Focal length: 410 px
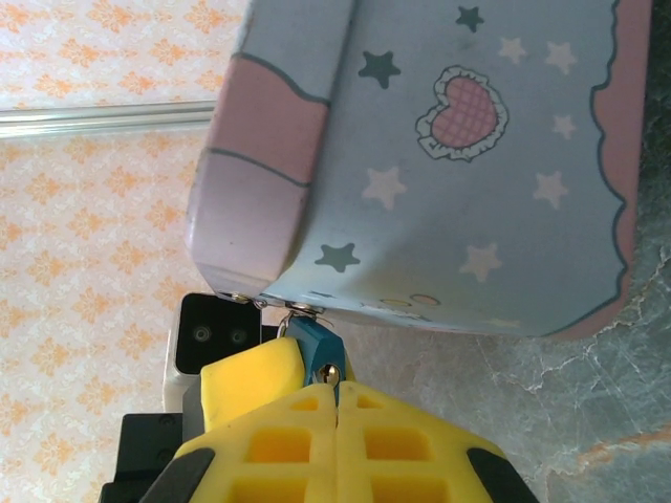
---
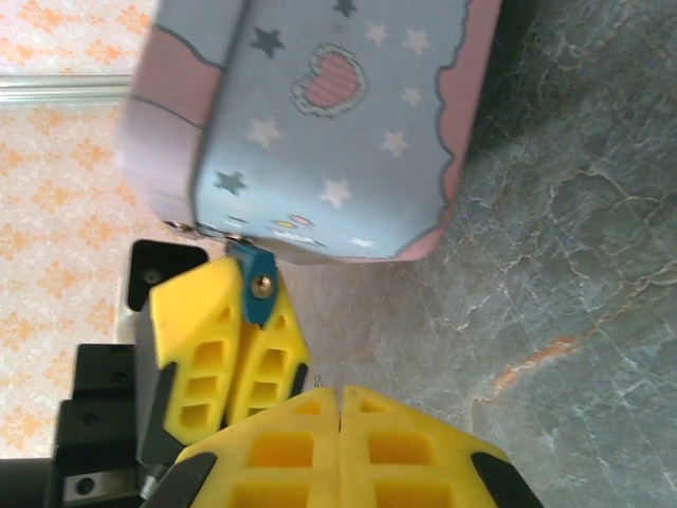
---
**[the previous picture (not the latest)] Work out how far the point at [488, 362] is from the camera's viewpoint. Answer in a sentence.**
That's 7.8 inches.

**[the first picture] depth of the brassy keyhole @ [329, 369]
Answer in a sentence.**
It's about 4.6 inches away.

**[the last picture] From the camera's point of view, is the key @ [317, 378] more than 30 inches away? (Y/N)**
N.

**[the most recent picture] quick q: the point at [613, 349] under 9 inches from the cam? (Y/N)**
Y.

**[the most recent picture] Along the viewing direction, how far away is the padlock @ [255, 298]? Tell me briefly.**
5.4 inches from the camera.

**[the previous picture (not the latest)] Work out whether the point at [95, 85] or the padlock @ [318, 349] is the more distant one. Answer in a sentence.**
That's the point at [95, 85].

